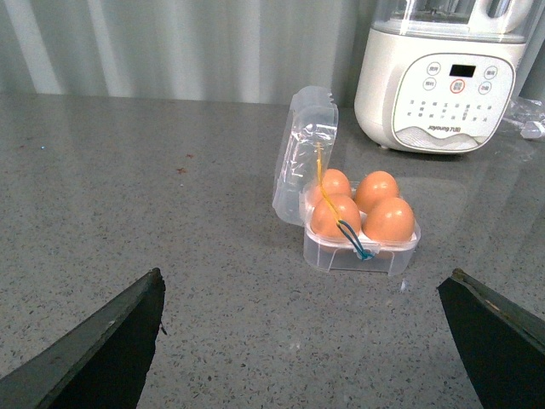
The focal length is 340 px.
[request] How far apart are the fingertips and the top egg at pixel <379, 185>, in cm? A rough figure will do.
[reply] Approximately 24 centimetres.
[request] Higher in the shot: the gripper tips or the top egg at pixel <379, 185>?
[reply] The top egg at pixel <379, 185> is higher in the shot.
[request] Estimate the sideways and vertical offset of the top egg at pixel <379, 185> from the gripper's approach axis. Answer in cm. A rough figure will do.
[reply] To center the top egg at pixel <379, 185> on the tool axis, the gripper moves 9 centimetres to the right and 7 centimetres down.
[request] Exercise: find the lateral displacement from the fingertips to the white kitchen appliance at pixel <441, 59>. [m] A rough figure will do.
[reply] 0.21 metres to the right to line up with the white kitchen appliance at pixel <441, 59>.
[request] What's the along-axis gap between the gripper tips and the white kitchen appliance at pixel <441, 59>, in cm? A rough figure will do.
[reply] Something like 39 centimetres.
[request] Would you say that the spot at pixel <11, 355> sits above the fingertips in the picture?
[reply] No.
